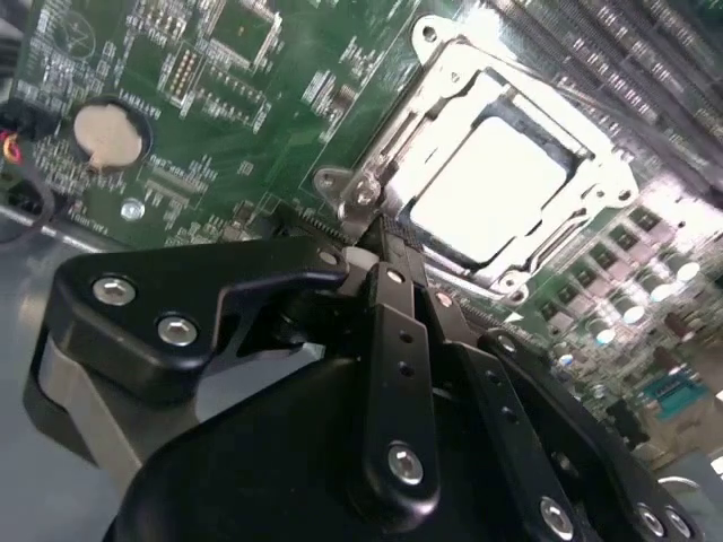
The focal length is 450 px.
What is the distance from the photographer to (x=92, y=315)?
0.067 metres

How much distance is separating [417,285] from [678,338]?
15.8cm

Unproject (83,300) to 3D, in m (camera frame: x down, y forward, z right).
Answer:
(0.005, 0.068, -0.043)

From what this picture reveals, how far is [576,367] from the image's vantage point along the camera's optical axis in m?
0.219

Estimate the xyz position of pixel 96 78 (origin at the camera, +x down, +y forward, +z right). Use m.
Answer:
(-0.058, 0.135, -0.080)

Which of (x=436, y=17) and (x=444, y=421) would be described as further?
(x=436, y=17)

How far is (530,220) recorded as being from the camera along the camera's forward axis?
164 mm

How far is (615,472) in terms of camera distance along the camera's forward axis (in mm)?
87

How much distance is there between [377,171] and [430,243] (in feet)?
0.118

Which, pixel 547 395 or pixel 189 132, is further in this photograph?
pixel 189 132

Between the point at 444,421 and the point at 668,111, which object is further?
the point at 668,111

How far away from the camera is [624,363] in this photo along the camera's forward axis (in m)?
0.218

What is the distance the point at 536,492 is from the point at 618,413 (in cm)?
20.2

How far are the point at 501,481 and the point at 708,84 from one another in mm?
150

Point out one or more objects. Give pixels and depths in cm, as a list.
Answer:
- green motherboard (227, 102): 14.1 cm
- cpu (488, 190): 15.4 cm

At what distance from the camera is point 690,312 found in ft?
0.664

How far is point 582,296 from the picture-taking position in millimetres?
186

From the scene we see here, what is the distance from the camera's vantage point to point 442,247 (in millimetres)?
170
